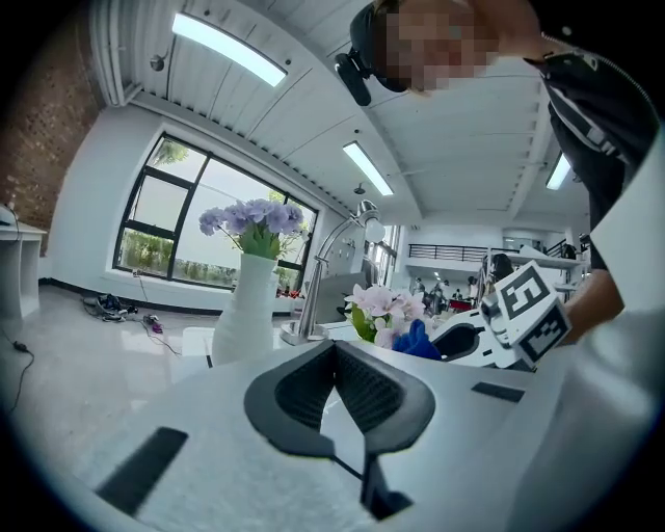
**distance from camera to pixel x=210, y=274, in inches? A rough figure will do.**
Somewhere near 90 in.

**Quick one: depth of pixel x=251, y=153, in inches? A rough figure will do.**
85 in.

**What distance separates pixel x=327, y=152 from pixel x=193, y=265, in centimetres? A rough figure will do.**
Looks like 283 cm.

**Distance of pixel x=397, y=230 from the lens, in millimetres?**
Close to 4904 mm.

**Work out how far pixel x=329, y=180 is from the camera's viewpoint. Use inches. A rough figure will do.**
117 in from the camera.

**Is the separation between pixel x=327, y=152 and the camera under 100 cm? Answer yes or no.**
No

